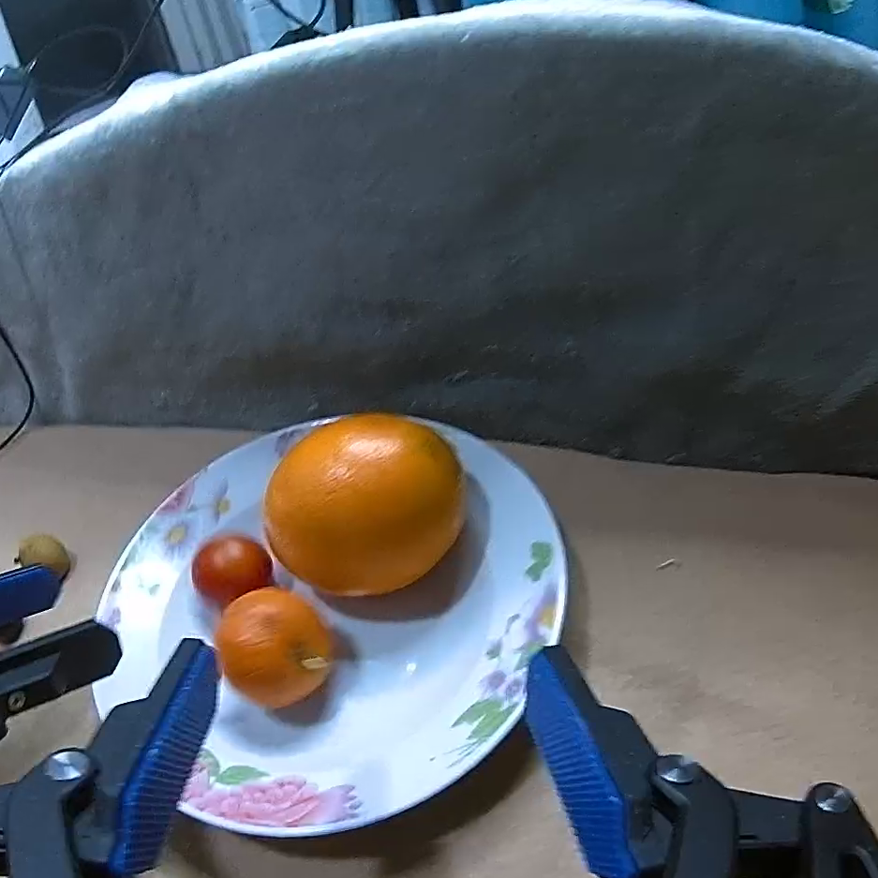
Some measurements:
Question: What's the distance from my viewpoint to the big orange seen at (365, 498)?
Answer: About 18.3 centimetres

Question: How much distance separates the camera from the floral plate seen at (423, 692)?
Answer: About 18.5 centimetres

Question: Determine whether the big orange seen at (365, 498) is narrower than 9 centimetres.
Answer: Yes

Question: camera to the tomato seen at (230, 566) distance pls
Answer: About 21.8 centimetres

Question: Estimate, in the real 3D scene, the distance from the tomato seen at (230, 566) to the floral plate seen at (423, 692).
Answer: About 8.7 centimetres

